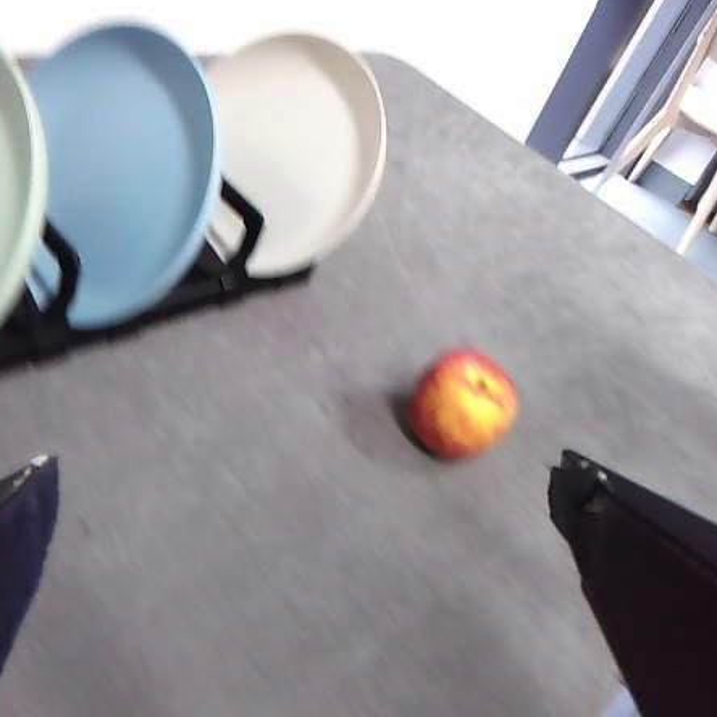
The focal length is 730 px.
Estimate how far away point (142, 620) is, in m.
0.378
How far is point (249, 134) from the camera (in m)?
0.616
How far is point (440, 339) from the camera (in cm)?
64.4
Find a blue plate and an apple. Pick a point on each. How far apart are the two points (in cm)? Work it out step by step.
Blue plate: at (126, 107), depth ≈ 50.3 cm
Apple: at (464, 406), depth ≈ 50.2 cm
Gap in the image plane ≈ 30.9 cm
Depth gap = 50.3 - 50.2 = 0.1 cm
Straight-line distance = √(gap in the image plane² + depth gap²) = √(30.9² + 0.1²) = 30.9 cm
